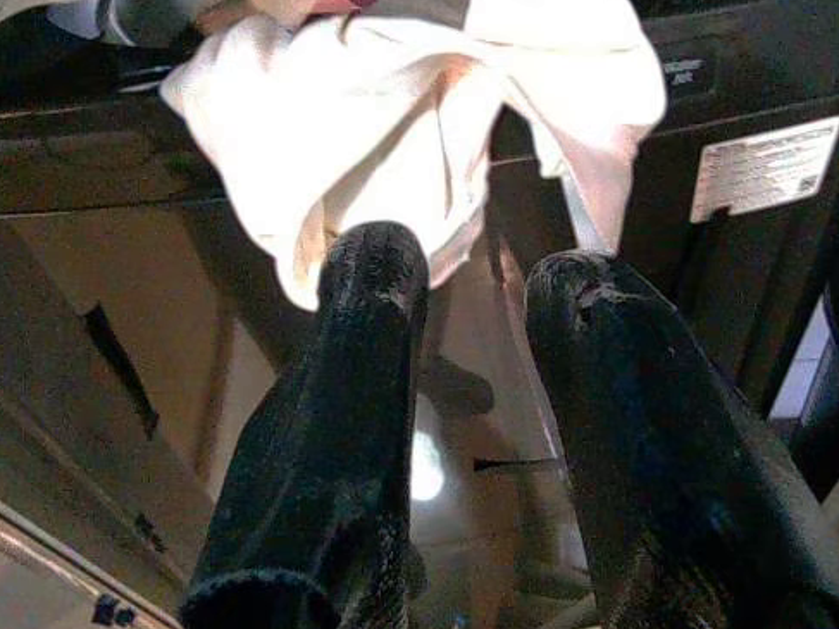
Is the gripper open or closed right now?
It's open
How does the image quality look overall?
Grainy, with overexposed bright areas
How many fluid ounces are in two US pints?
Two US pints make 32 US fluid ounces.
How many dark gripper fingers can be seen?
There are two dark gripper fingers.
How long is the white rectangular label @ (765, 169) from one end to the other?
61 mm
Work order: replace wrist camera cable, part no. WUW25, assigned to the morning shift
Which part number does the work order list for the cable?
The work order lists part number WUW25.
